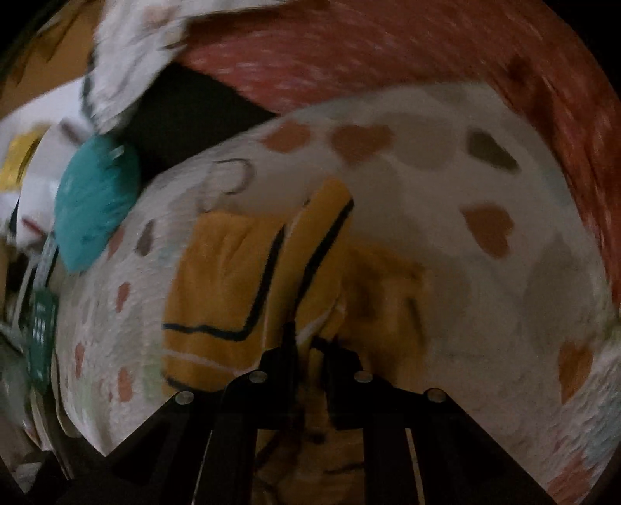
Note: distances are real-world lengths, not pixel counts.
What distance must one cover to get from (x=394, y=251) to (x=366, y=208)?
54 millimetres

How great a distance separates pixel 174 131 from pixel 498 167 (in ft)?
1.952

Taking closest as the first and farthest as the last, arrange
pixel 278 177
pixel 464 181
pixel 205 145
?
pixel 464 181, pixel 278 177, pixel 205 145

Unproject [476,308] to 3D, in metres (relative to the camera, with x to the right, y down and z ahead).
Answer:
(0.140, 0.035, 0.160)

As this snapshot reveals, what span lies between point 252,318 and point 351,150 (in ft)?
0.733

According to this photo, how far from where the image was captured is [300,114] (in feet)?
1.129

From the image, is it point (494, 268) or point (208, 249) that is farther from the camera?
point (208, 249)

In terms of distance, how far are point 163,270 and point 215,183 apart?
0.509 ft

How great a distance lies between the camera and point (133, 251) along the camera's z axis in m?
0.384

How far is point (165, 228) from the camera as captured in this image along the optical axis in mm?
357

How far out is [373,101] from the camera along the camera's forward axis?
0.960ft

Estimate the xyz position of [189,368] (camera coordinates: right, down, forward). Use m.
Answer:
(-0.102, 0.090, 0.179)

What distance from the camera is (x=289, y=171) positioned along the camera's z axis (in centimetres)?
28.8

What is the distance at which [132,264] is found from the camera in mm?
367

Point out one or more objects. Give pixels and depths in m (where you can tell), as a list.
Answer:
- heart-print quilt (446, 241): 0.190 m
- teal cushion (92, 205)

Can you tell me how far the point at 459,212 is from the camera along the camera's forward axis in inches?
7.61

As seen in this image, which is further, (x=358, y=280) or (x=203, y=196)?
(x=203, y=196)

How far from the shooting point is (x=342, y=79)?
0.327 meters
